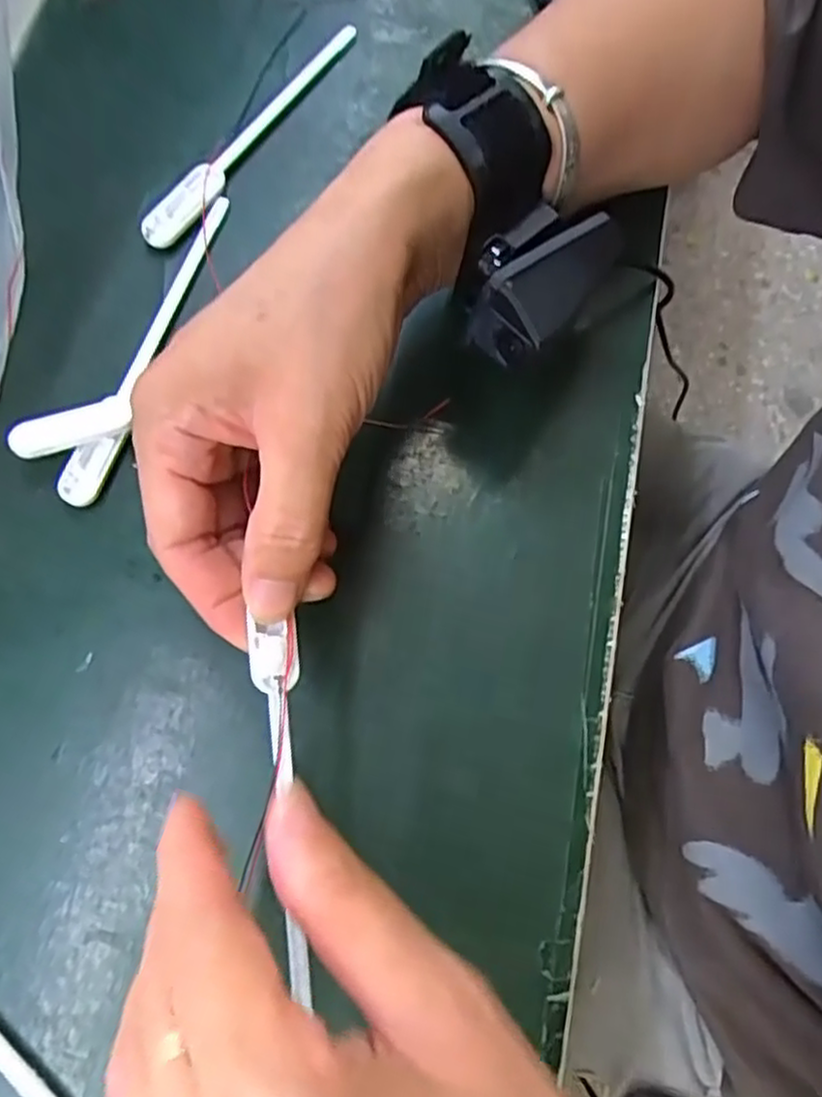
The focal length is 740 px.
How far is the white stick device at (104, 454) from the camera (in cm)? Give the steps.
Edges: (229, 204), (64, 502)
Physical size: about 13.5 cm
Size in pixels = sqrt((229 - 64)^2 + (502 - 204)^2) = 341 px
Distance = focal length * physical size / size in pixels = 740 * 13.5 / 341 = 29.3 cm
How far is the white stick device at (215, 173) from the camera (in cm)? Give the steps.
Edges: (146, 242), (356, 32)
Physical size: about 13.1 cm
Size in pixels = sqrt((356 - 146)^2 + (242 - 32)^2) = 297 px
Distance = focal length * physical size / size in pixels = 740 * 13.1 / 297 = 32.6 cm
